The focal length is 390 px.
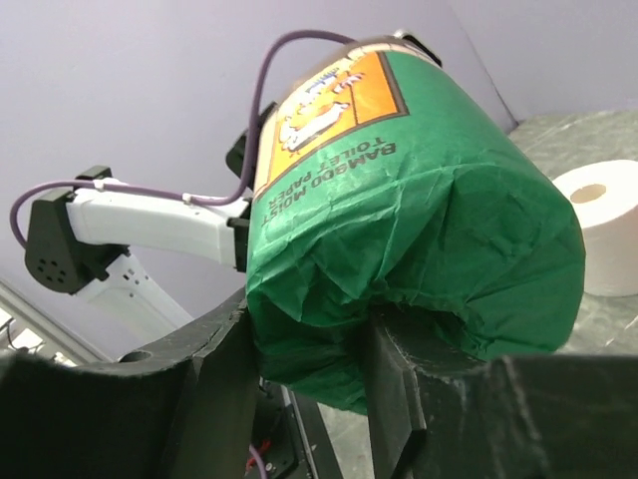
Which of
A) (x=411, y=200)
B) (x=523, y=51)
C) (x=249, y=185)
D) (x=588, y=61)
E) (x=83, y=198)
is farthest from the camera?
(x=523, y=51)

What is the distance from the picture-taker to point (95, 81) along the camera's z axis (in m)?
0.65

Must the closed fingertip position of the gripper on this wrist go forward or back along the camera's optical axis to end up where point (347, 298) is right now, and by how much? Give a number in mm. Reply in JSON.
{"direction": "back", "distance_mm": 45}

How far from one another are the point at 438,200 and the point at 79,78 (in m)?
0.75

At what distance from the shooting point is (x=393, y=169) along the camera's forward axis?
0.10 metres

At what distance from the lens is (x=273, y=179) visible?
12.9 centimetres

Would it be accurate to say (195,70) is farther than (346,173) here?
Yes

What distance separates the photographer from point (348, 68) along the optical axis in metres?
0.15

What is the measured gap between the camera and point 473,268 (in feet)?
0.35

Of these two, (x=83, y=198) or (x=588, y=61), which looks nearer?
(x=83, y=198)

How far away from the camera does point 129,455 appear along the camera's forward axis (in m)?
0.05

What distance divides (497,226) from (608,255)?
1.206 ft

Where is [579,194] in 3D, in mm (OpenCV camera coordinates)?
(276, -47, 423)

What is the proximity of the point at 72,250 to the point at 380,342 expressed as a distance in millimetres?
422

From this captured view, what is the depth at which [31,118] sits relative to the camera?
0.64m

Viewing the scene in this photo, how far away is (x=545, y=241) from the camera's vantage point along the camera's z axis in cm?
10.4

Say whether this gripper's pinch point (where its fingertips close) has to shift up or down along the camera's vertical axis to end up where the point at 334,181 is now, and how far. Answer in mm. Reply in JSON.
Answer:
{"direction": "up", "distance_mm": 34}

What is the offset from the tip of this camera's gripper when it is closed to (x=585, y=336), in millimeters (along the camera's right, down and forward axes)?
(272, 84, 250)

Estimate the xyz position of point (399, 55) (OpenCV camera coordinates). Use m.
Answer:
(0.028, -0.071, 0.152)

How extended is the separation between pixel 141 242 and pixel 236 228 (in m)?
0.12

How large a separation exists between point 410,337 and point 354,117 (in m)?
0.07

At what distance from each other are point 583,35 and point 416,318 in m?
0.75

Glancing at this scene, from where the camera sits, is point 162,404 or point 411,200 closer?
point 162,404

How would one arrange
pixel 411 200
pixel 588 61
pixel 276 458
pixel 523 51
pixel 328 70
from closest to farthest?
pixel 411 200 → pixel 328 70 → pixel 276 458 → pixel 588 61 → pixel 523 51

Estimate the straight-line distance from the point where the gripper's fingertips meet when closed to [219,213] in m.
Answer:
0.26

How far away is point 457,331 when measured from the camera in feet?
0.39

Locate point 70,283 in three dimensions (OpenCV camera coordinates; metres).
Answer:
(-0.281, 0.051, 0.426)
